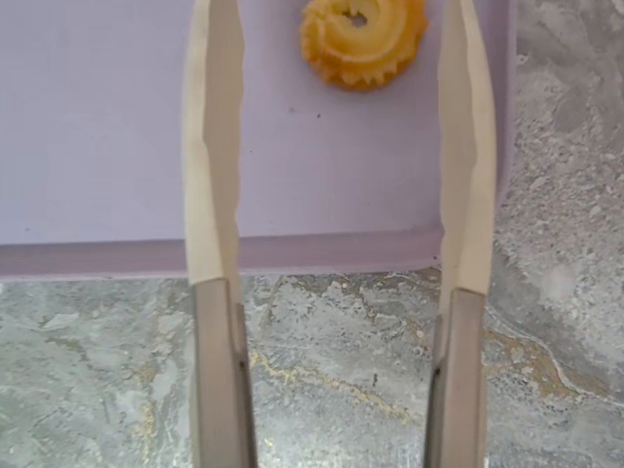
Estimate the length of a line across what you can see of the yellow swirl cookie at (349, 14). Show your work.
True size ≈ 3.8 cm
Opposite edges: (307, 4), (422, 32)
Size in pixels = √((422 - 307)² + (32 - 4)²) = 118 px
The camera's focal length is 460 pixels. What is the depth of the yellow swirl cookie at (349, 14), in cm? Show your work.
Distance from the camera = focal length · true size / size in pixels = 460 · 3.8 / 118 = 14.8 cm
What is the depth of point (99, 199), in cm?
16.5
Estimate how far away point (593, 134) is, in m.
0.16
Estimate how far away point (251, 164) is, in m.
0.16
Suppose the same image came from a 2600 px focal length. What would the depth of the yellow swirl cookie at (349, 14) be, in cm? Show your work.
Distance from the camera = focal length · true size / size in pixels = 2600 · 3.8 / 118 = 83.7 cm
